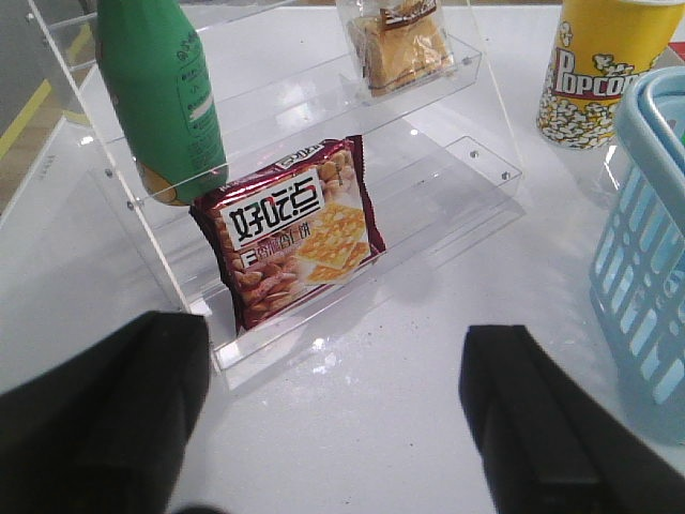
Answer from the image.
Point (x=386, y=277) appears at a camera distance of 18.9 inches.
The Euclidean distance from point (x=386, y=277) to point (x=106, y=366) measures 15.8 inches.
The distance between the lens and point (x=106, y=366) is 3.4 inches.
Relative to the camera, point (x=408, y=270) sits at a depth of 19.1 inches.
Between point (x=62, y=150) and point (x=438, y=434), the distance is 20.1 inches.
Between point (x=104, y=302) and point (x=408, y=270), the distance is 10.7 inches.
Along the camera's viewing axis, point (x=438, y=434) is 15.1 inches out.
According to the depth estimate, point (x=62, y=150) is 23.9 inches from the camera.
